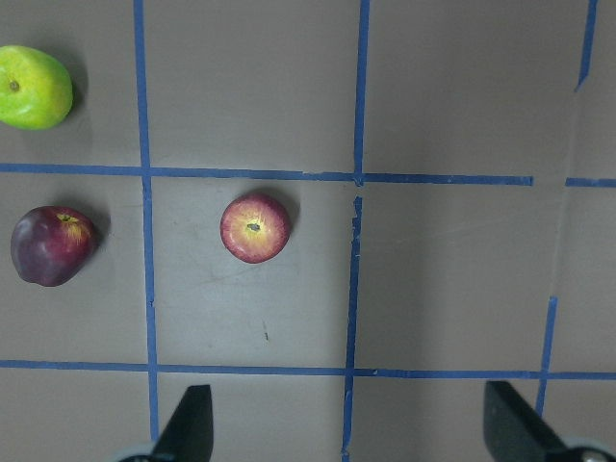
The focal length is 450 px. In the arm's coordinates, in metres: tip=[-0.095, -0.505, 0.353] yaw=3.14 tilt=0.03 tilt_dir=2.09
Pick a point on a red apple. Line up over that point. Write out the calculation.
Red apple: pixel (54, 238)
Where the gripper would land: (319, 239)
Gap right in the picture ≈ -0.268 m
Gap up in the picture ≈ 0.018 m
Picture right, in the arm's axes = (cos(yaw), sin(yaw)) = (cos(3.14), sin(3.14)) = (-1.000, 0.002)
Picture up, in the arm's axes = (-sin(yaw), cos(yaw)) = (-0.002, -1.000)
Move = gap right · picture right + gap up · picture up = -0.268 · (-1.000, 0.002) + 0.018 · (-0.002, -1.000) = (0.268, -0.019) m
New position = tip + move = (-0.095, -0.505) + (0.268, -0.019) = (0.173, -0.524) m
Length of the move = √(0.268² + (-0.019)²) = 0.269 m
Lined up already (within 0.02 m)? 0.269 ≥ 0.02, so no
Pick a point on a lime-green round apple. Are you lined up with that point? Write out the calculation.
Lime-green round apple: pixel (35, 81)
Where the gripper would land: (319, 239)
Gap right in the picture ≈ -0.272 m
Gap up in the picture ≈ 0.171 m
Picture right, in the arm's axes = (cos(yaw), sin(yaw)) = (cos(3.14), sin(3.14)) = (-1.000, 0.002)
Picture up, in the arm's axes = (-sin(yaw), cos(yaw)) = (-0.002, -1.000)
Move = gap right · picture right + gap up · picture up = -0.272 · (-1.000, 0.002) + 0.171 · (-0.002, -1.000) = (0.272, -0.172) m
New position = tip + move = (-0.095, -0.505) + (0.272, -0.172) = (0.177, -0.677) m
Length of the move = √(0.272² + (-0.172)²) = 0.322 m
Lined up (within 0.02 m)? 0.322 ≥ 0.02, so no
